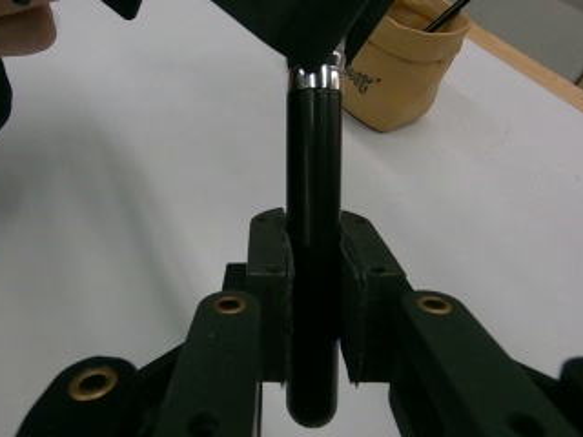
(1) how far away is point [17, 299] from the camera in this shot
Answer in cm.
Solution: 17.4 cm or so.
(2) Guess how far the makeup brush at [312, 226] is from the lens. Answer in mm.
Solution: Approximately 78 mm.
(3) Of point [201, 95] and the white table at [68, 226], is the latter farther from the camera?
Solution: no
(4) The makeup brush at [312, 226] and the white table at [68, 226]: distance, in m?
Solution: roughly 0.174 m
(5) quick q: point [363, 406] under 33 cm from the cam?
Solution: yes
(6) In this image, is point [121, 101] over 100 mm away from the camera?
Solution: yes
